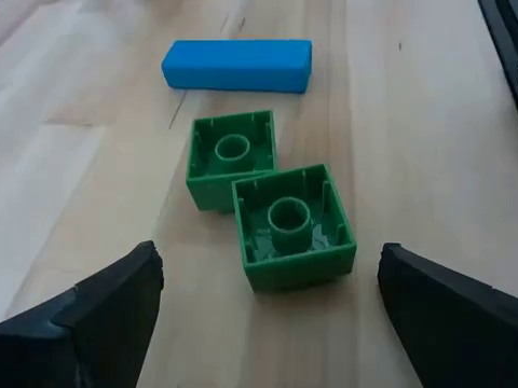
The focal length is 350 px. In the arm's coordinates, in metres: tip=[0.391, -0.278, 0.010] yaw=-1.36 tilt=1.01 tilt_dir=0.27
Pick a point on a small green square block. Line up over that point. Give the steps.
Small green square block: at (298, 246)
Going straight down, the gripper lands at: (272, 258)
Gap right in the image: about 0.007 m
Gap up in the image: about 0.000 m
Image right, in the arm's axes = (cos(yaw), sin(yaw)) = (cos(-1.36), sin(-1.36)) = (0.209, -0.978)
Image up, in the arm's axes = (-sin(yaw), cos(yaw)) = (0.978, 0.209)
Move = gap right * image right + gap up * image up = 0.007 * (0.209, -0.978) + 0.000 * (0.978, 0.209) = (0.001, -0.007) m
Goal = tip + move = (0.391, -0.278) + (0.001, -0.007) = (0.392, -0.285) m
Length of the move = sqrt(0.001^2 + (-0.007)^2) = 0.007 m
Already lined up (within 0.02 m)? 0.007 < 0.02, so yes
